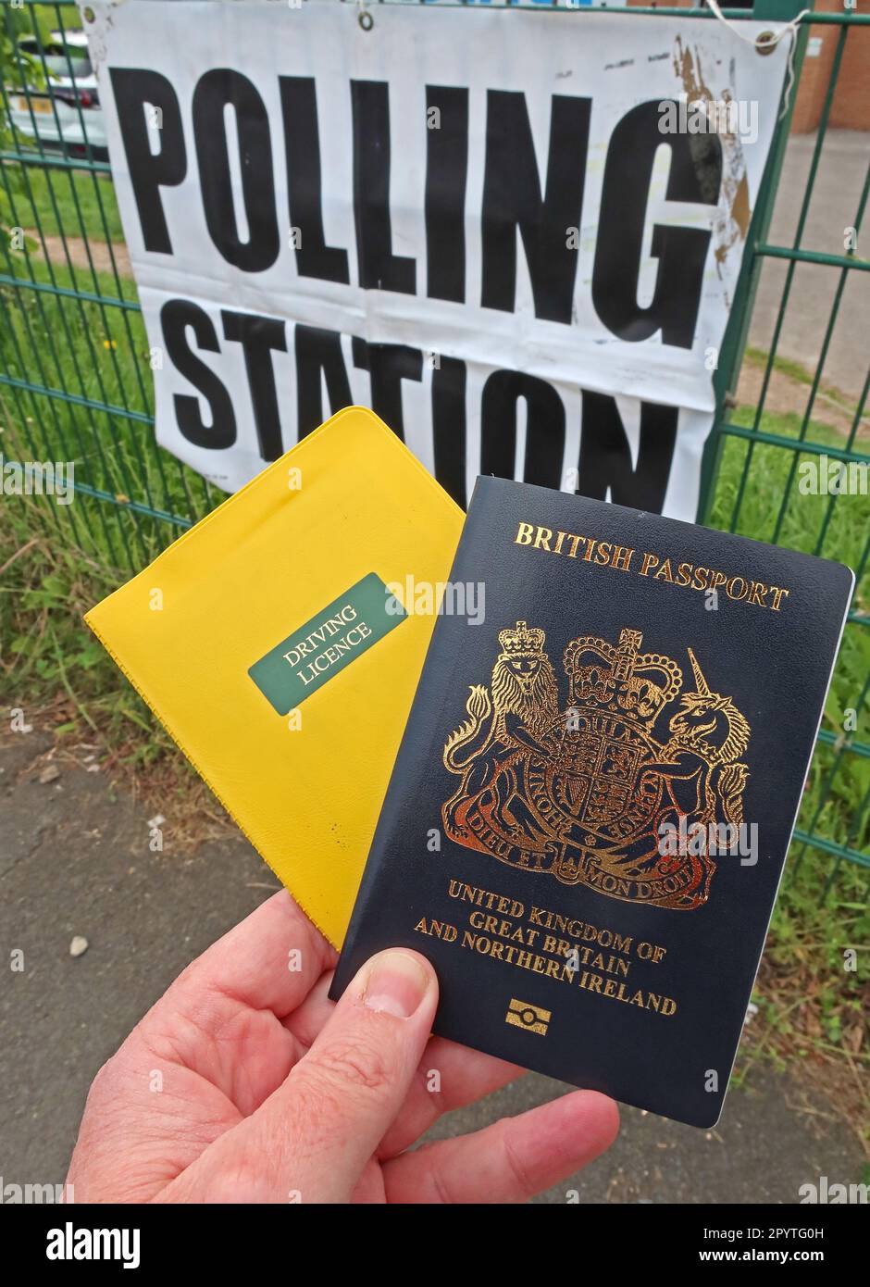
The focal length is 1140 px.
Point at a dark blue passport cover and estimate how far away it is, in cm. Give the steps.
Position in the image: (603, 792)
Endpoints: (557, 1075), (645, 514)
Size in the image = √((645 - 557)² + (1075 - 514)²) = 568 px
Actual size ≈ 12.4 cm
Depth = focal length × actual size / size in the image = 1140 × 12.4 / 568 = 24.9 cm
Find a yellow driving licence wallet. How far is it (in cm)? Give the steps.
Position in the image: (297, 646)
Endpoints: (270, 867), (336, 415)
Size in the image = √((336 - 270)² + (867 - 415)²) = 457 px
Actual size ≈ 11.1 cm
Depth = focal length × actual size / size in the image = 1140 × 11.1 / 457 = 27.7 cm
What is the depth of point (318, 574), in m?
0.277
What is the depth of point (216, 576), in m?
0.276
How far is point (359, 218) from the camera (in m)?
0.366
